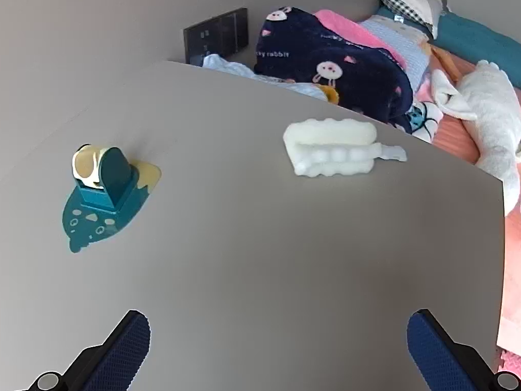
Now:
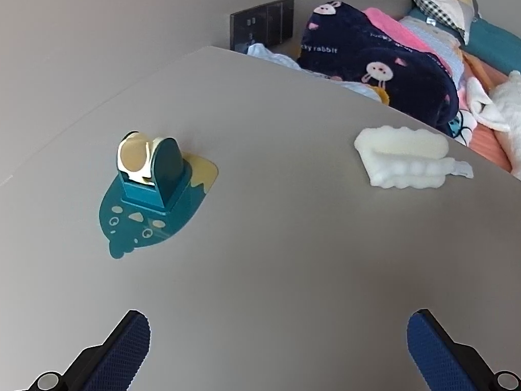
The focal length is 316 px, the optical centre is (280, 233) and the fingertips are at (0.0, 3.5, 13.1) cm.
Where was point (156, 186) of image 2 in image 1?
[105, 190]
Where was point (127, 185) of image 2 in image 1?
[83, 190]
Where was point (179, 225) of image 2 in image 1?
[125, 222]
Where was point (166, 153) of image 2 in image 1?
[111, 161]
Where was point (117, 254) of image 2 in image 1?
[76, 249]
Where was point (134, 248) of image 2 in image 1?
[89, 243]
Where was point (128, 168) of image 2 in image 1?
[81, 175]
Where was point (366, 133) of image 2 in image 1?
[292, 127]
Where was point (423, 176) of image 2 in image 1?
[348, 162]
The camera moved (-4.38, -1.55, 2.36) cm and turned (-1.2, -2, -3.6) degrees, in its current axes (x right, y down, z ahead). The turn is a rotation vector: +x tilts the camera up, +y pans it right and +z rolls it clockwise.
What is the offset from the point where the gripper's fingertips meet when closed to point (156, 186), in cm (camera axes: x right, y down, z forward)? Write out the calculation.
Match in image 1: (105, 190)
Lens distortion: too large to triangulate
Depth by eye: about 19.9 cm
Right of the camera: about -8.3 cm
Down from the camera: about -3.1 cm
Offset = (right, down, depth) - fingertips = (-8.3, -3.1, 19.9) - (0.0, 3.5, 13.1) = (-8.3, -6.6, 6.8) cm
Between the fingers? no
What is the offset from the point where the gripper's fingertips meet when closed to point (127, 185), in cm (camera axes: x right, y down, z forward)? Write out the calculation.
Match in image 1: (83, 190)
Lens distortion: too large to triangulate
Depth by eye: about 20.4 cm
Right of the camera: about -10.8 cm
Down from the camera: about -3.4 cm
Offset = (right, down, depth) - fingertips = (-10.8, -3.4, 20.4) - (0.0, 3.5, 13.1) = (-10.8, -6.9, 7.3) cm
Between the fingers? no
